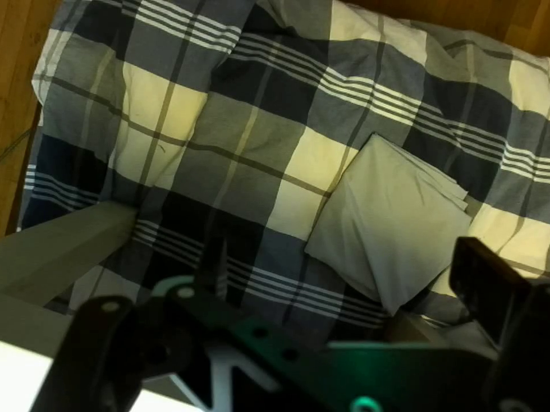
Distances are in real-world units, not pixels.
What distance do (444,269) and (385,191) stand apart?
5.86 inches

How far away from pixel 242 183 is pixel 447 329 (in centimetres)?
37.4

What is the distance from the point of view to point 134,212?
22.71 inches

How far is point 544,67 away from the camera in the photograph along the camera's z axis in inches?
24.94

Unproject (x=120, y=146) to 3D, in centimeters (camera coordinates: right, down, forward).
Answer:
(-20.9, -8.1, 56.0)

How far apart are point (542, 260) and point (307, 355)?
2.220 ft

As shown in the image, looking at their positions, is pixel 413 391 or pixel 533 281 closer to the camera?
pixel 413 391

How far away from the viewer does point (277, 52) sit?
550 millimetres

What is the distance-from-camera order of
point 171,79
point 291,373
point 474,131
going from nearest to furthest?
1. point 291,373
2. point 171,79
3. point 474,131

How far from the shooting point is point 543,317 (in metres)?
0.099

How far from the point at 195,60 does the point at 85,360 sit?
0.512 m

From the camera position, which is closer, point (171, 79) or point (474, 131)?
point (171, 79)

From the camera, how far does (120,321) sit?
100mm

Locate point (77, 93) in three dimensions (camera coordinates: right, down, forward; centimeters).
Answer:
(-25.3, -14.4, 52.7)

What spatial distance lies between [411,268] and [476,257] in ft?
1.584

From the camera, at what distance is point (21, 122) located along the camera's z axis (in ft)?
3.368

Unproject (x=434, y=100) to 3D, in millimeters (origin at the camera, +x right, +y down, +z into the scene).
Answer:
(220, -146, 593)

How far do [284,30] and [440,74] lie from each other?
0.228 metres

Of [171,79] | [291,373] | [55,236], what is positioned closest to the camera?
[291,373]

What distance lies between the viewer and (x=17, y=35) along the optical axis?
0.992 metres

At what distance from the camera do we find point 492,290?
0.443 ft

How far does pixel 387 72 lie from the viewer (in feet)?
1.876

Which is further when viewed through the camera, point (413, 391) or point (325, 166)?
point (325, 166)
